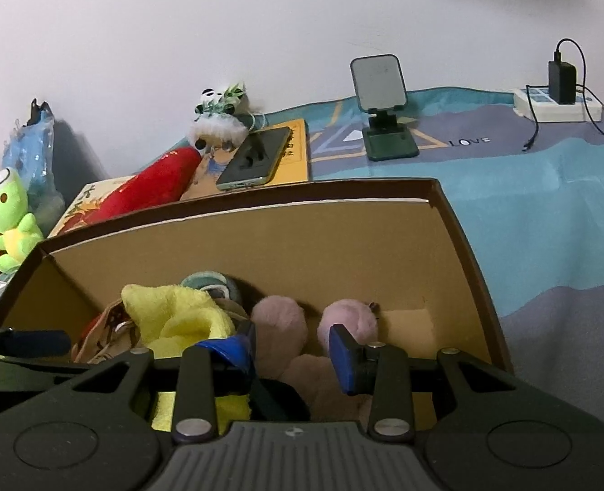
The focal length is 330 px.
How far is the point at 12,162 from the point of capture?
0.513 m

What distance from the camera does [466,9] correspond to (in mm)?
395

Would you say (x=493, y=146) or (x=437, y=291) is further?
(x=493, y=146)

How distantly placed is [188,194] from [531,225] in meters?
0.418

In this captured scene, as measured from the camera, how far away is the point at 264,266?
227mm

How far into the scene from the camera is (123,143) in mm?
601

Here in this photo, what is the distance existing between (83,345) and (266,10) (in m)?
0.513

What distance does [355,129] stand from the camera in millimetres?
509

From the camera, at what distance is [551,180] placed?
0.973ft

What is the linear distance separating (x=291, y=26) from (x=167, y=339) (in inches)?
19.78

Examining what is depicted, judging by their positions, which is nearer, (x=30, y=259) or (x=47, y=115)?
(x=30, y=259)

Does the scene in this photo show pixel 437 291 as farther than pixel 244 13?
No

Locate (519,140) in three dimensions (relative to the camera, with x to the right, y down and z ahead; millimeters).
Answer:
(303, -145, 381)

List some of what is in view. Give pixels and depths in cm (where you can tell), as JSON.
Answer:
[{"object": "blue patterned worktop", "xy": [567, 232], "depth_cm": 24.2}, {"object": "teal rounded plush", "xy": [210, 282]}]

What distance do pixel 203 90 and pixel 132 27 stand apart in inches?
7.31

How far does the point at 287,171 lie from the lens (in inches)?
16.76

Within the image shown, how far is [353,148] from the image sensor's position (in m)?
0.458

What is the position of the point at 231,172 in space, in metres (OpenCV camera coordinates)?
(-0.094, -0.098, 0.438)
